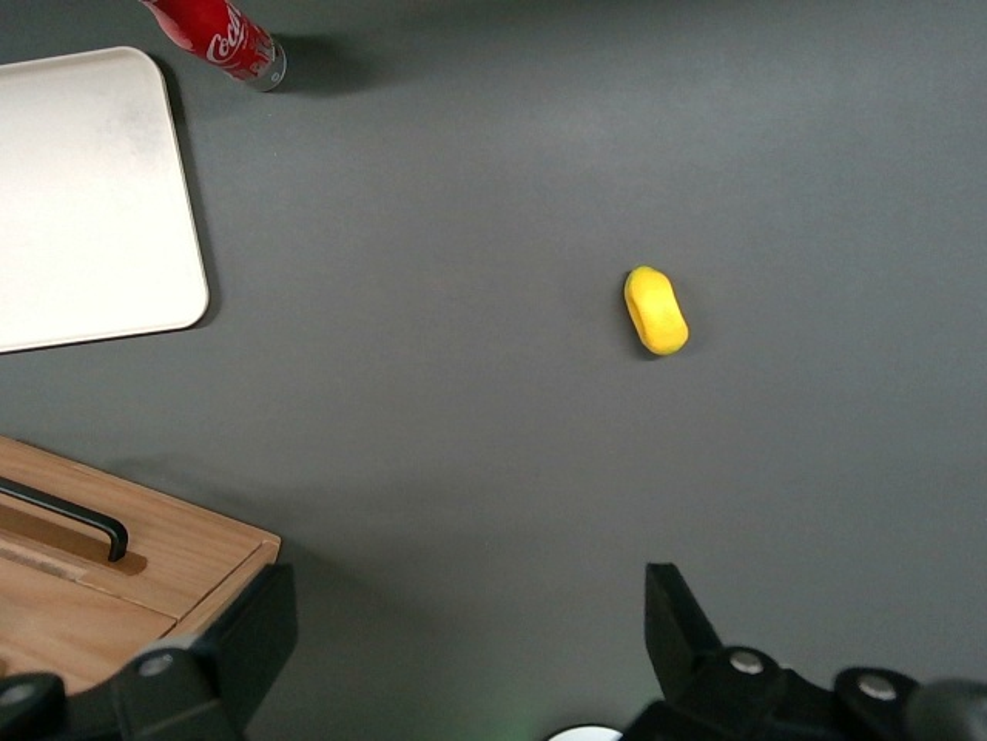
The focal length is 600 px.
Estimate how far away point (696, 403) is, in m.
0.59
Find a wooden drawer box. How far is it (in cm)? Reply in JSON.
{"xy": [108, 571], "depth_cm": 48.3}
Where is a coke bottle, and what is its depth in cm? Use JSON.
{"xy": [216, 39], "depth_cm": 45.2}
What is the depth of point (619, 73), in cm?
54.7
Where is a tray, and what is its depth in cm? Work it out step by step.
Position in the image: (85, 193)
Edge pixels: (68, 55), (107, 338)
Size in pixels = √((107 - 68)² + (338 - 55)²) = 286 px
True size ≈ 27.2 cm
Depth = focal length × true size / size in pixels = 600 × 27.2 / 286 = 57.1 cm
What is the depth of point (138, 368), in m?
0.61
